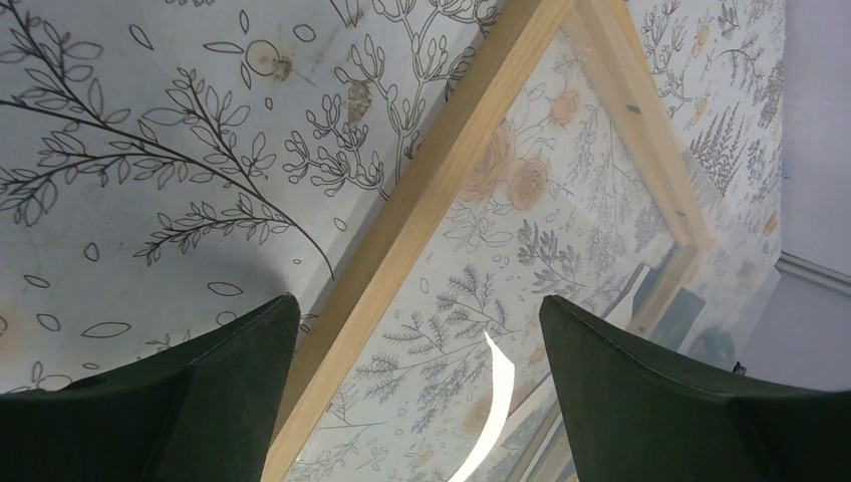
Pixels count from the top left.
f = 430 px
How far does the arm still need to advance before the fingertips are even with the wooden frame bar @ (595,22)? 114 mm
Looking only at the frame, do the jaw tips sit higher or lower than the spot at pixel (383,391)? Higher
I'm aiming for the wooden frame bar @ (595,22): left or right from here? Right
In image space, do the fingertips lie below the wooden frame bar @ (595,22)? Yes
